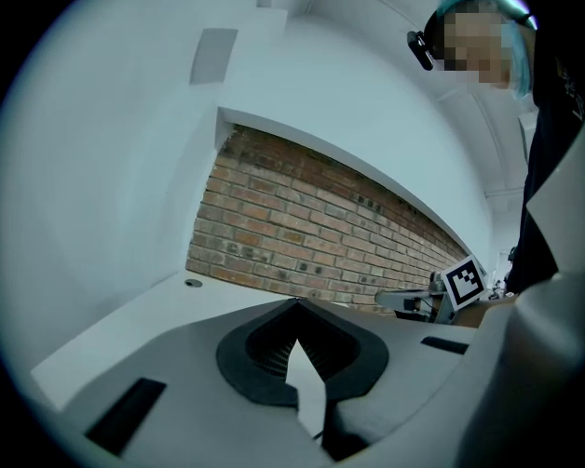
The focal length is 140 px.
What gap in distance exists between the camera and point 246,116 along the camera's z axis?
44.3 cm

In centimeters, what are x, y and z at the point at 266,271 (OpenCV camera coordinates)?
(-11.2, 16.3, 60.1)

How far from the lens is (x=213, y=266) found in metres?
0.55

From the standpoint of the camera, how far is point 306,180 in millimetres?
635

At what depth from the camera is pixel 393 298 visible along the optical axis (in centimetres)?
21.1

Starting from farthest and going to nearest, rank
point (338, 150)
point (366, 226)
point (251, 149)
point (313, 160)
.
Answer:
1. point (366, 226)
2. point (313, 160)
3. point (251, 149)
4. point (338, 150)

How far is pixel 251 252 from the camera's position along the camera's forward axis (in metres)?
0.58

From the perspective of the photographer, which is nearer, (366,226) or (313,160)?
(313,160)

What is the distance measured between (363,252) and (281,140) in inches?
28.25

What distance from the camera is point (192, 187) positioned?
1.496 feet

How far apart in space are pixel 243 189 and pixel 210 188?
142 millimetres

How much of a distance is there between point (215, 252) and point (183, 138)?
442 millimetres

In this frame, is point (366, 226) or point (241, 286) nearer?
point (241, 286)

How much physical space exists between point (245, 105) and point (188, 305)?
0.70 meters

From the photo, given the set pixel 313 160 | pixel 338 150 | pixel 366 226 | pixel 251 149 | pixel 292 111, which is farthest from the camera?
pixel 366 226

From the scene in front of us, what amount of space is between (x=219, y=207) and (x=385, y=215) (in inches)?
34.89

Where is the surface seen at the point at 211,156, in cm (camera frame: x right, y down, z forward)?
(-34.7, -33.1, 51.5)

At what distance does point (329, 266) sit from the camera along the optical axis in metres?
0.67

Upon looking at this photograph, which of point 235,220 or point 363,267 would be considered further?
point 363,267

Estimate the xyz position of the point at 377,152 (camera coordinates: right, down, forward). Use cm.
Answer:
(39.5, -38.2, 54.0)

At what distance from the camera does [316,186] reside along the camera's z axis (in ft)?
2.12

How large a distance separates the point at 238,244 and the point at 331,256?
430mm

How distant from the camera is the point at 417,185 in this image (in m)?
0.61
